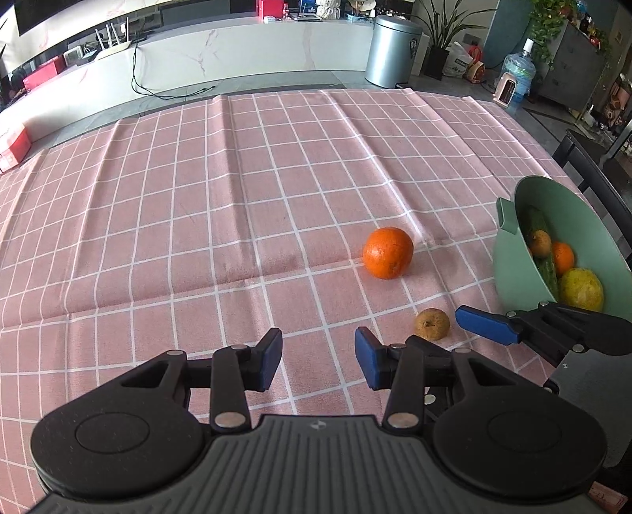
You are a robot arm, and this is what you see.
Depth estimate for the small brown fruit at pixel <431, 324>, please. [mm]
Roughly 206 mm from the viewpoint.
Need depth of the orange at pixel <388, 253> from the camera. [mm]
Roughly 219 mm.
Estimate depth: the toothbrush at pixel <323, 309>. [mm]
I'd need a view that shows the toothbrush, and this one doesn't.
